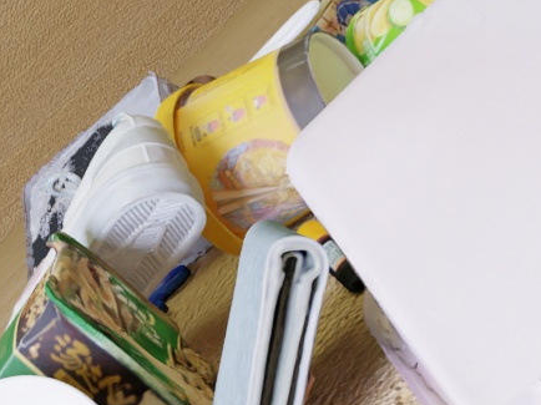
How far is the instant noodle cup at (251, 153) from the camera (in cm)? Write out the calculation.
Endpoints: (177, 147), (363, 66)
Physical size ≈ 12.8 cm
Size in pixels = √((363 - 177)² + (147 - 66)²) = 203 px
Focal length ≈ 1140 px
Depth = focal length × physical size / size in pixels = 1140 × 12.8 / 203 = 71.9 cm
